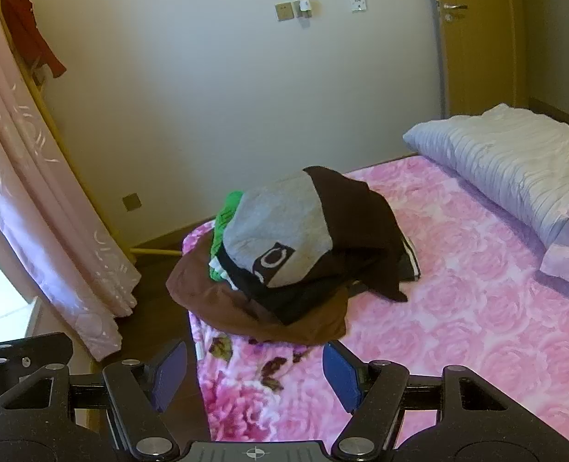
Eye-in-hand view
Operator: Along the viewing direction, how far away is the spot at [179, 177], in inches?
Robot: About 65.1 inches.
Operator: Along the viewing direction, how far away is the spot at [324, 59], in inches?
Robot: About 58.7 inches.
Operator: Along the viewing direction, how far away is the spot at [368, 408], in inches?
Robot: About 2.7 inches.
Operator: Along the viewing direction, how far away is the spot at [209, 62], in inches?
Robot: About 54.8 inches.
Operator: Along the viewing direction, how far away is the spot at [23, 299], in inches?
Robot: About 35.5 inches.
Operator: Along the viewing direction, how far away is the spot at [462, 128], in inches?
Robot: About 36.3 inches.
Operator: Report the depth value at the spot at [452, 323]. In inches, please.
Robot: Around 23.5 inches.
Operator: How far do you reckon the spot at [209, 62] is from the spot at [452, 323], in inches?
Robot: 55.2 inches
